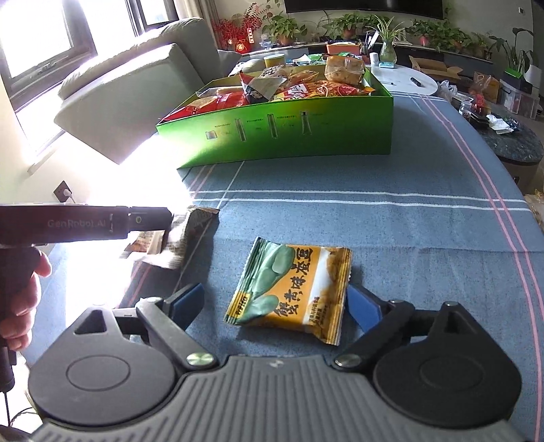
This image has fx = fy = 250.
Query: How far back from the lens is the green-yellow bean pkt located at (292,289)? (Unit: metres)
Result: The green-yellow bean pkt located at (292,289) sits about 0.147 m away.
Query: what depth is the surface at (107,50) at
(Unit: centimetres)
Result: The camera is 105.0 cm from the surface at (107,50).
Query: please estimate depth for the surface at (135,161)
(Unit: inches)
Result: The depth is 14.6 in.
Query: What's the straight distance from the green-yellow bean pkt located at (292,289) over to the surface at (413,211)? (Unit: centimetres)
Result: Estimated: 12.2 cm.
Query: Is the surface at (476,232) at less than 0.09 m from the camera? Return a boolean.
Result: False
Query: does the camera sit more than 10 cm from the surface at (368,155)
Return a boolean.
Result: True
